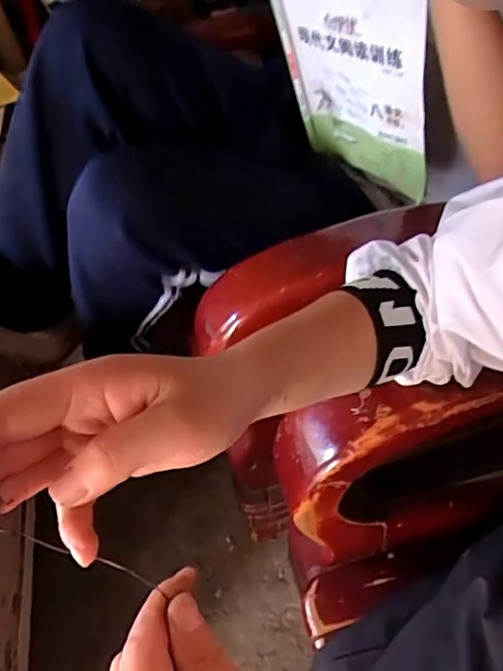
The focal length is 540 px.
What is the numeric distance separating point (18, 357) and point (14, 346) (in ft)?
0.08

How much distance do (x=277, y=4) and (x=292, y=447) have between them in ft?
1.68

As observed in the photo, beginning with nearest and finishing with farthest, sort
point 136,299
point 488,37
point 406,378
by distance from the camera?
point 406,378 < point 488,37 < point 136,299

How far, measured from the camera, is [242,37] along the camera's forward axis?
0.91m

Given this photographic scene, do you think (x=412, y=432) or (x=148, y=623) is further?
(x=412, y=432)

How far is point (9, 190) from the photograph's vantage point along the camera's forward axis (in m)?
0.77

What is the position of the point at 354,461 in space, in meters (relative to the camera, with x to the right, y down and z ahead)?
(0.085, 0.104, 0.439)

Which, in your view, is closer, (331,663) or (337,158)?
(331,663)

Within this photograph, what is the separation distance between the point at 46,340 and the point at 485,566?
75.1cm

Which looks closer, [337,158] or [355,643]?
[355,643]

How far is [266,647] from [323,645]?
305mm

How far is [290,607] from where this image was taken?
859mm

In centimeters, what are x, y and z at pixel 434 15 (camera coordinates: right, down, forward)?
(18.0, -31.3, 53.2)

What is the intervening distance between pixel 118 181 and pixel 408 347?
36.3 centimetres

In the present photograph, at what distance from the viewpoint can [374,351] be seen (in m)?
0.36

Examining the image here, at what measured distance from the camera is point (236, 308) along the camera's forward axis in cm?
55.8

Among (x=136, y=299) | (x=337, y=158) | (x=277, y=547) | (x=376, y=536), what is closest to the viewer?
(x=376, y=536)

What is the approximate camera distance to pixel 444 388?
0.43 metres

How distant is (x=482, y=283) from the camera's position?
316mm

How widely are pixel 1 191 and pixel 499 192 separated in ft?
2.21

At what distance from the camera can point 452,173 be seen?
2.538 ft

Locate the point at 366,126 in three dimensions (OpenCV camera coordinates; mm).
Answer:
(147, -265, 690)

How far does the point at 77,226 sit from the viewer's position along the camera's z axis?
0.59m
